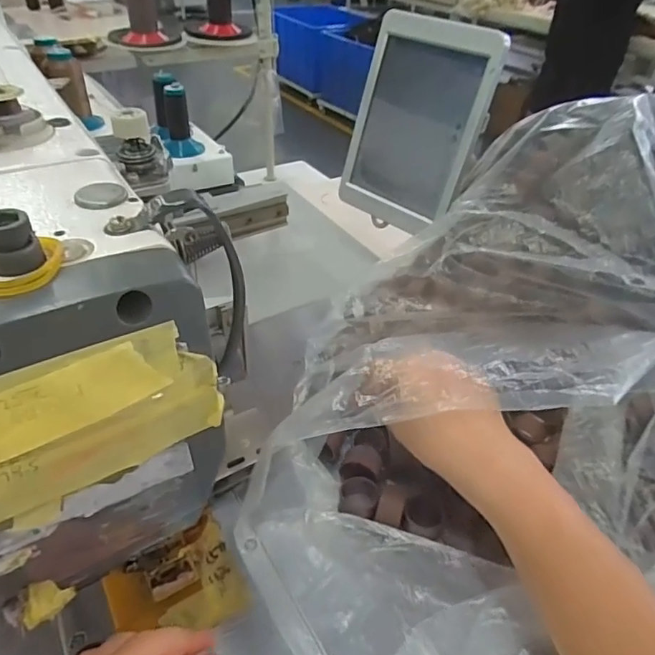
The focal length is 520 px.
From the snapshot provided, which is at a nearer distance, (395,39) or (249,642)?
(249,642)

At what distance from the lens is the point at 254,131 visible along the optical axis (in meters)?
1.044

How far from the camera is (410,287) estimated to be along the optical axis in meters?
0.544

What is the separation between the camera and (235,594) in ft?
1.158

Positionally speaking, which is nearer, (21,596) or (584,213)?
(21,596)

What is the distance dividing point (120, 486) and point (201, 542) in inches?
7.07

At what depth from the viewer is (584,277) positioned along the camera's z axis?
0.392 m

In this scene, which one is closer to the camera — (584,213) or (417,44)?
(584,213)

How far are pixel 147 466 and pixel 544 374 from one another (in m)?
0.248

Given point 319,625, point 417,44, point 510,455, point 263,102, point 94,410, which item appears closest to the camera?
point 94,410

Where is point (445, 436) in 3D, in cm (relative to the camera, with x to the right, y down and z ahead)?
(7.1, 6.6, 31.7)

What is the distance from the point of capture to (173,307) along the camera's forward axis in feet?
0.630

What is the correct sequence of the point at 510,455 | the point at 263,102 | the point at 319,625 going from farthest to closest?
the point at 263,102
the point at 319,625
the point at 510,455

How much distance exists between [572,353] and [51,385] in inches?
12.74

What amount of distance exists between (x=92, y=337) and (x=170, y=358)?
0.029m

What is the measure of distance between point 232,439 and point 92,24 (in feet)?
6.484

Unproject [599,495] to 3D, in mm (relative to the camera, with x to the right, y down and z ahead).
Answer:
(192, 118, 373)

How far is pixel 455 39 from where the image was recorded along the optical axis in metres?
0.505

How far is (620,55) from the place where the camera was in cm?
234.7

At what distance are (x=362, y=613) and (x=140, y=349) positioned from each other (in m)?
0.250

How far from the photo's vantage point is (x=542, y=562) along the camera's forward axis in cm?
30.0

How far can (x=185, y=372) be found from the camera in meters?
0.206

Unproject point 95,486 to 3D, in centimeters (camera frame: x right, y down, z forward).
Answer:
(-9.2, 6.3, 21.0)
